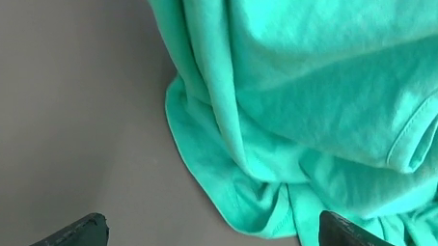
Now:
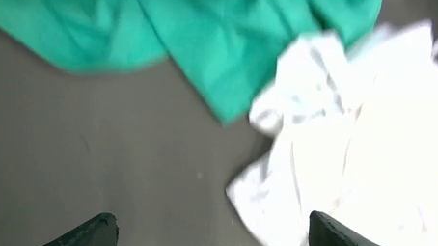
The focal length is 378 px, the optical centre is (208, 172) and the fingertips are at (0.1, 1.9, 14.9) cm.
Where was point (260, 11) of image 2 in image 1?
[372, 228]
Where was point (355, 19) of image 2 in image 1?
out of view
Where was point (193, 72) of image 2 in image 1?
out of view
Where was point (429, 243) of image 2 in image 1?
out of view
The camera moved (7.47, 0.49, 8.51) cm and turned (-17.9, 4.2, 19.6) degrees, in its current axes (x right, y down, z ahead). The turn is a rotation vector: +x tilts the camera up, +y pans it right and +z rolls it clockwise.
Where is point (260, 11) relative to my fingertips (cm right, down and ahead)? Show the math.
Match in image 1: (372, 228)
Lens distortion: small
Without the rotation = (372, 228) rotated by (17.9, -4.2, -19.6) degrees = (333, 57)
Shift in x = 333 - 260 = 73 px
Pixels from centre = 333 - 208 = 125 px
Depth = (focal length * move right - pixels from centre * move ahead) / shift = (378 * 7.47 - 125 * 8.51) / 73 = (2823.66 - 1063.75) / 73 = 1759.91 / 73 = 24.1 cm
Right of the camera = (x - centre x) * depth / focal length = (260 - 208) * 24.1 / 378 = 3.3 cm
Down from the camera = (y - centre y) * depth / focal length = (11 - 172) * 24.1 / 378 = -10.3 cm
From the fingertips = (right, down, depth) - fingertips = (3.3, -10.3, 24.1) - (0.1, 1.9, 14.9) = (3.2, -12.2, 9.2) cm
If I closed now, would that point be between the fingertips? no
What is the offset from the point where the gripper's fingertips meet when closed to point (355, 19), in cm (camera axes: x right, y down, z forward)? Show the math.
Match in image 1: out of view, so can't triangulate
Estimated depth ~ 26.9 cm
Right of the camera ~ 10.6 cm
Down from the camera ~ -11.0 cm
From the fingertips = (right, down, depth) - fingertips = (10.6, -11.0, 26.9) - (0.1, 1.9, 14.9) = (10.5, -12.9, 12.0) cm
If I closed now, would that point be between the fingertips? no
